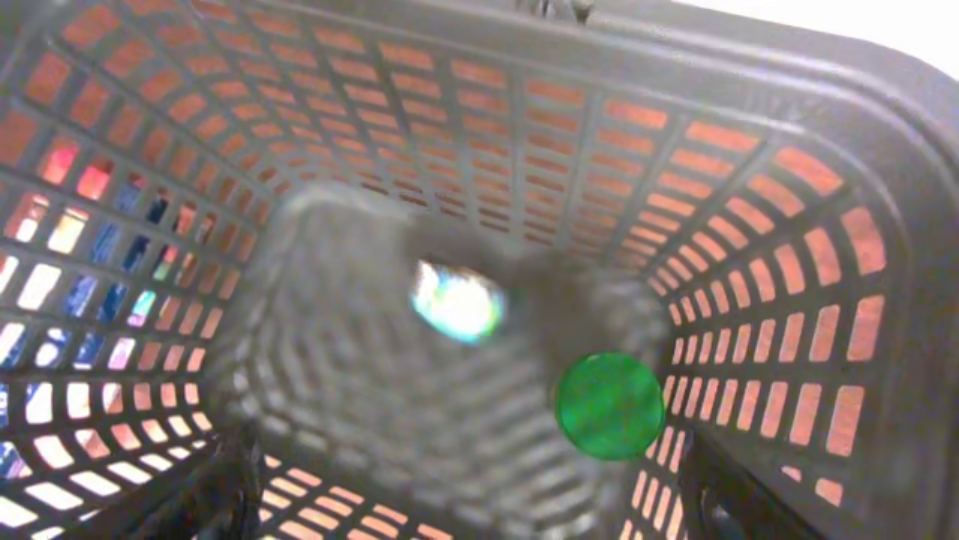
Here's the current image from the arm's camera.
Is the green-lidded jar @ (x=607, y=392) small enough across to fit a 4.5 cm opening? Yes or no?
No.
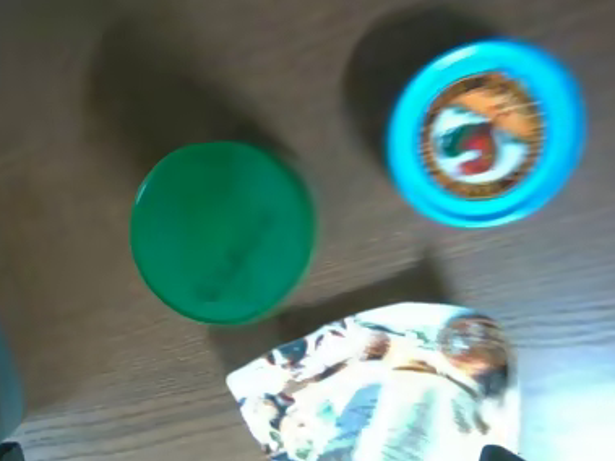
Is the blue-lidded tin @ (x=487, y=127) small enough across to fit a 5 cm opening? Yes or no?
No.
